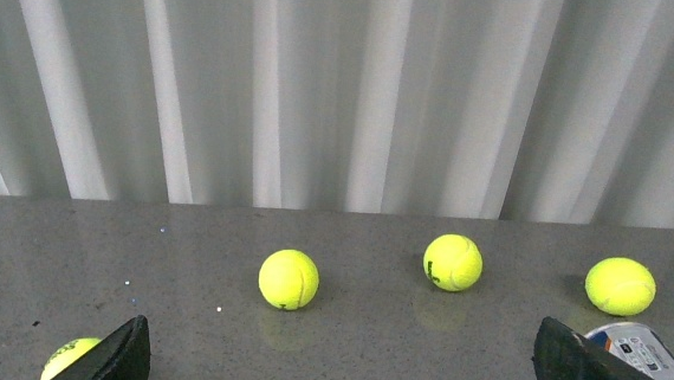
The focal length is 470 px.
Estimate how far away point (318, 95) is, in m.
0.673
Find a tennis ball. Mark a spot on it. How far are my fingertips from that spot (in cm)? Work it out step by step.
Where the fingertips would meet: at (336, 337), depth ≈ 10.2 cm
Tennis ball: at (620, 284), depth ≈ 52.8 cm
Forward = object depth - fingertip depth = 52.8 - 10.2 = 42.6 cm
Right of the fingertips ≈ 35.8 cm
Down from the fingertips ≈ 3.1 cm
Distance = √(forward² + right² + down²) = √(42.6² + 35.8² + 3.1²) = 55.7 cm
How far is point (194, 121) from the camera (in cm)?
68.9
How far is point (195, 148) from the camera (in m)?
0.712
